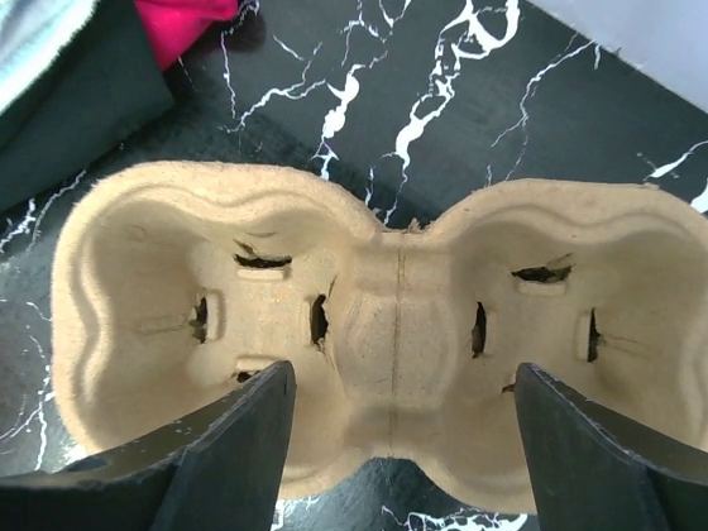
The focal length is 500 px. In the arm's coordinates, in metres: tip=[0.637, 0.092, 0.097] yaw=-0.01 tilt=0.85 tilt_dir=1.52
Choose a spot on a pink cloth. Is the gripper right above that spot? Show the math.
Pink cloth: pixel (175, 24)
Where the gripper would land: (403, 371)
Offset right in the picture ≈ -0.091 m
Offset up in the picture ≈ 0.137 m
Picture right, in the arm's axes = (cos(yaw), sin(yaw)) = (cos(-0.01), sin(-0.01)) = (1.000, -0.010)
Picture up, in the arm's axes = (-sin(yaw), cos(yaw)) = (0.010, 1.000)
Move = offset right · picture right + offset up · picture up = -0.091 · (1.000, -0.010) + 0.137 · (0.010, 1.000) = (-0.090, 0.138) m
Goal = tip + move = (0.637, 0.092) + (-0.090, 0.138) = (0.547, 0.230) m
Length of the move = √((-0.090)² + 0.138²) = 0.165 m
Lined up (within 0.02 m)? 0.165 ≥ 0.02, so no
